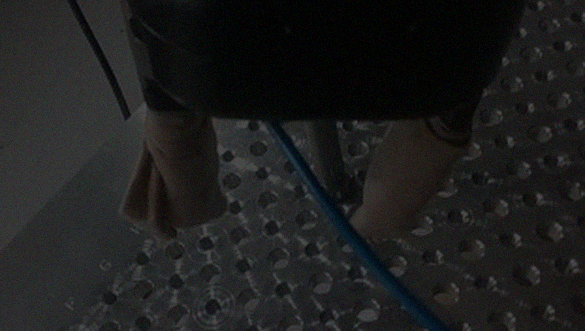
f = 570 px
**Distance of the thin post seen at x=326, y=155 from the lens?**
Around 21.7 cm.

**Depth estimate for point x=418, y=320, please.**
Around 20.2 cm.

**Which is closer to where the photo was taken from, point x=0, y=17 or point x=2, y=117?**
Point x=2, y=117.

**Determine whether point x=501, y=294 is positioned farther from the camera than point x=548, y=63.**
No.

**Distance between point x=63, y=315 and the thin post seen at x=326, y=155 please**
Around 12.4 cm.

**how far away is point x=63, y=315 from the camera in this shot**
Around 22.7 cm.

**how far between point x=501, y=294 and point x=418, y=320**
Around 3.0 cm.

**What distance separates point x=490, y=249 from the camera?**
Around 21.4 cm.

